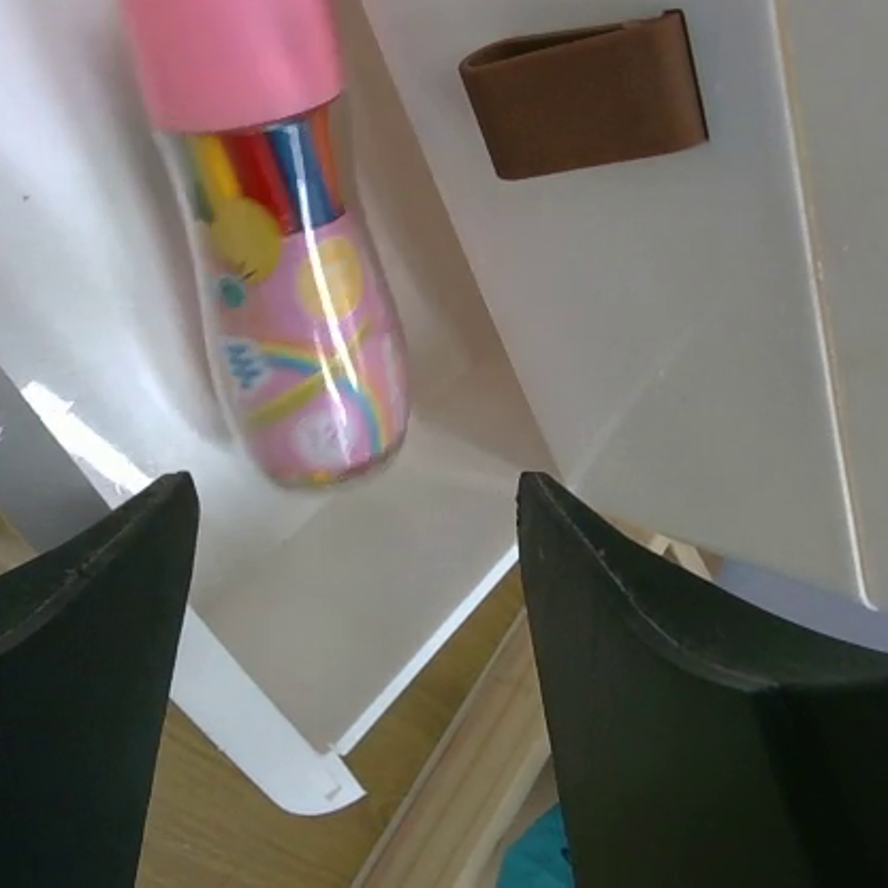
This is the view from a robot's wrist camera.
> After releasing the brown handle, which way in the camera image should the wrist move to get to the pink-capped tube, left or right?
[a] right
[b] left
b
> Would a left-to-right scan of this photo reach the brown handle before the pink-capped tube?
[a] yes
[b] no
b
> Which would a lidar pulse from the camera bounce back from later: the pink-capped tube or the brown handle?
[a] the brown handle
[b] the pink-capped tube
b
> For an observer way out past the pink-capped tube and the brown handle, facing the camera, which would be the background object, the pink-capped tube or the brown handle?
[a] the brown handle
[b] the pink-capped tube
a
